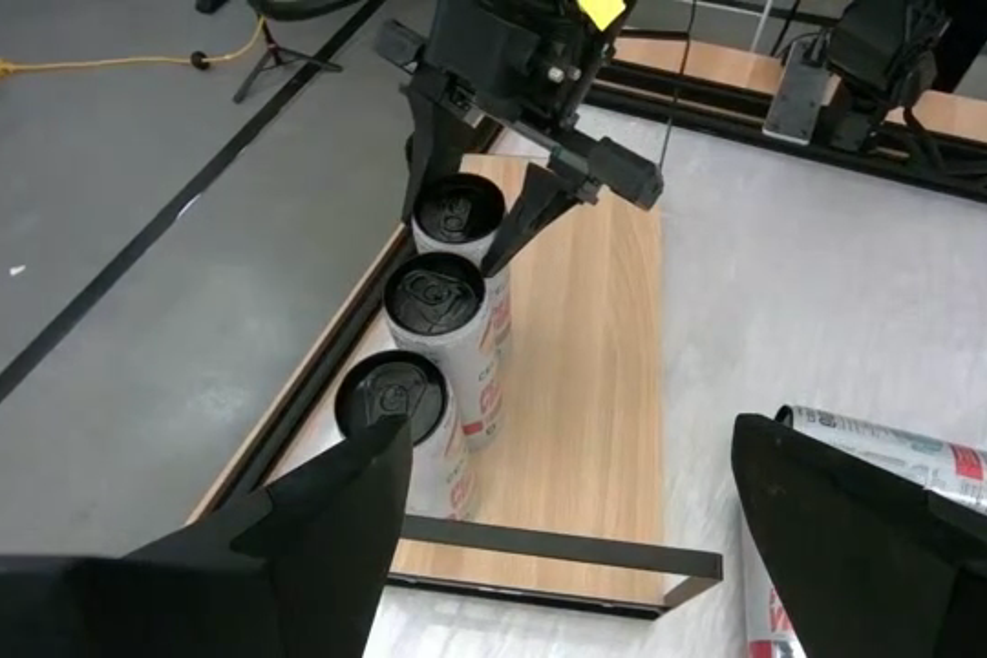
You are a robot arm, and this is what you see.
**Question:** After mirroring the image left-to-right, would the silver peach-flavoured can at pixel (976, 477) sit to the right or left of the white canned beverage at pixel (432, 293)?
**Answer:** left

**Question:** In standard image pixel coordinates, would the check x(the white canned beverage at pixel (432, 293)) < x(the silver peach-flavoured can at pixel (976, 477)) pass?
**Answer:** yes

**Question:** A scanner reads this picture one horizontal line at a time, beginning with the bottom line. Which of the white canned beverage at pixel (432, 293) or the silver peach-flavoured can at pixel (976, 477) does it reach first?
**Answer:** the silver peach-flavoured can

